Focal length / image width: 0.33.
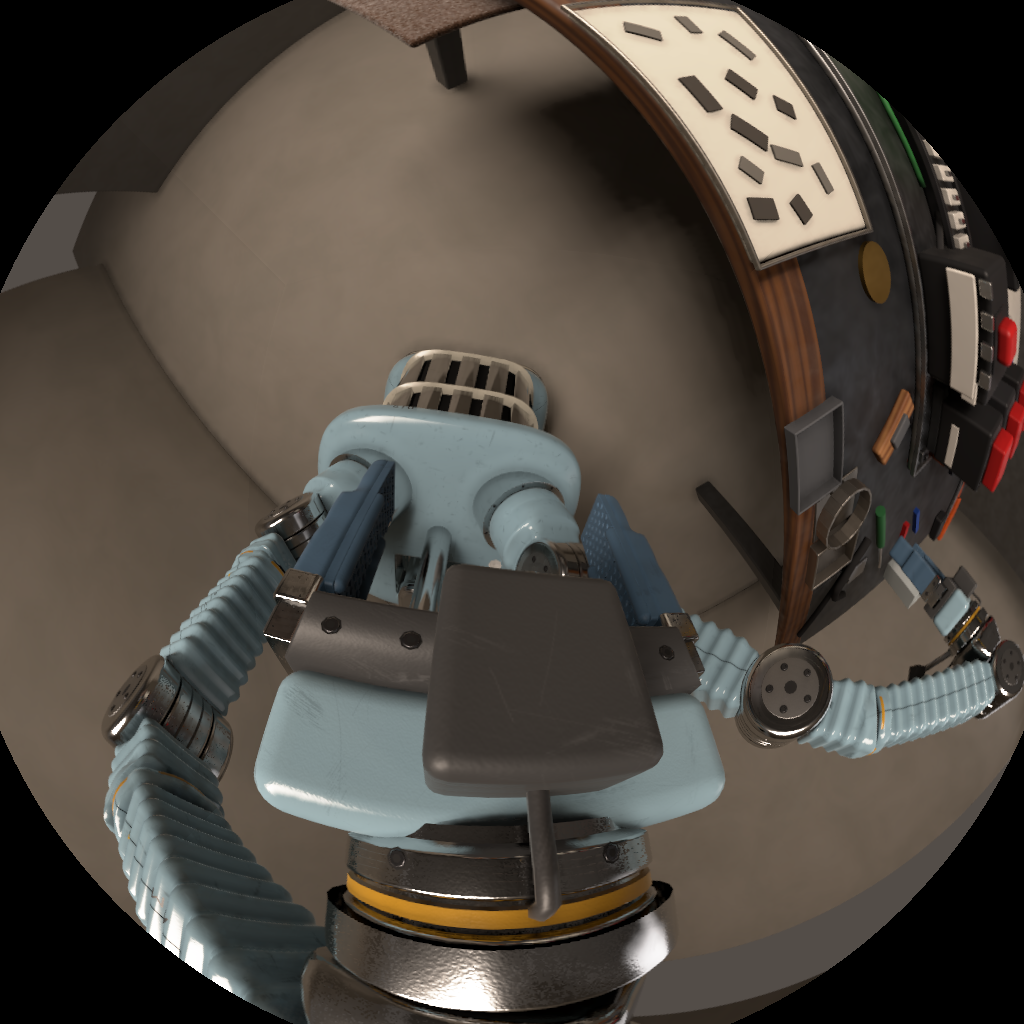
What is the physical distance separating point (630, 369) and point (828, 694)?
984 mm

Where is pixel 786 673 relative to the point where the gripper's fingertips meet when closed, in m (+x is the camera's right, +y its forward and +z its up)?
(0.259, 0.051, -0.153)

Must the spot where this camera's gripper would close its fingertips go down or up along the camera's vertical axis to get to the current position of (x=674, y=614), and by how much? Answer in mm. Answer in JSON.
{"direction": "down", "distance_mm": 38}

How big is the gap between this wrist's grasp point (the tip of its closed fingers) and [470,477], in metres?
0.432

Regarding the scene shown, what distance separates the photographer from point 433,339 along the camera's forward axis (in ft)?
2.858

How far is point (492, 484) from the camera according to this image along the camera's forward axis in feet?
1.881

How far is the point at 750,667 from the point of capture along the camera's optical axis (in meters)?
0.238

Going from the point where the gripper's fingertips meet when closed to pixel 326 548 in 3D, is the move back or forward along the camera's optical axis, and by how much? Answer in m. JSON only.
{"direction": "back", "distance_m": 0.067}

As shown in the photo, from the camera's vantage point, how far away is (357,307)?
2.591 feet

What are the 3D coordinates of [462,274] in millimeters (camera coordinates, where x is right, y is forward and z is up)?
(-138, 765, 660)

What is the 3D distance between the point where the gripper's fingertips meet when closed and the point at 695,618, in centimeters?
28.4

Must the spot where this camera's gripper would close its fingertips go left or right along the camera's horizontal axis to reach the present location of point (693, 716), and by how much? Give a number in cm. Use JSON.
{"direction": "right", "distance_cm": 4.9}

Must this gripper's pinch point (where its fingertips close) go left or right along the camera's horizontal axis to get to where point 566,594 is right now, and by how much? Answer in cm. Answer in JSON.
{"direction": "right", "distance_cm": 1.7}

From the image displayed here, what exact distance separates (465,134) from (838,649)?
2522mm

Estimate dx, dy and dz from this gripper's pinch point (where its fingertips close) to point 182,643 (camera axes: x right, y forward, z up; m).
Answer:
(-0.264, 0.008, -0.114)

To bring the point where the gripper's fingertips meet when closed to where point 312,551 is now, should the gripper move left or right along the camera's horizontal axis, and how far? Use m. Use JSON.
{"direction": "left", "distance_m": 0.052}

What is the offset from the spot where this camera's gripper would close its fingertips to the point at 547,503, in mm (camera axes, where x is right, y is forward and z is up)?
(65, 373, 9)

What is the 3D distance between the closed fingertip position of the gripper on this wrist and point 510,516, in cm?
36.8

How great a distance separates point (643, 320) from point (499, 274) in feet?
1.463

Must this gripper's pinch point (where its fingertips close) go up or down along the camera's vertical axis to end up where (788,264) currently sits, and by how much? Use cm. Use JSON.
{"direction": "up", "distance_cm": 24.4}
